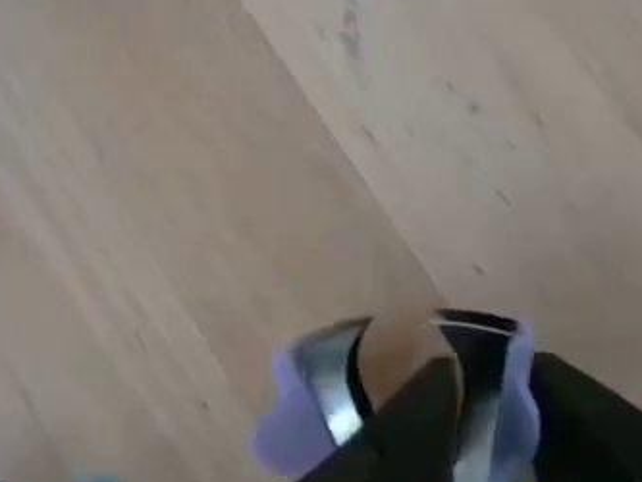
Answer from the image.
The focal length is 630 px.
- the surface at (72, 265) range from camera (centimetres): 15.2
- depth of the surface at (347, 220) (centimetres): 12.8
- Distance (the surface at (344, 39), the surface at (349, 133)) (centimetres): 2.0
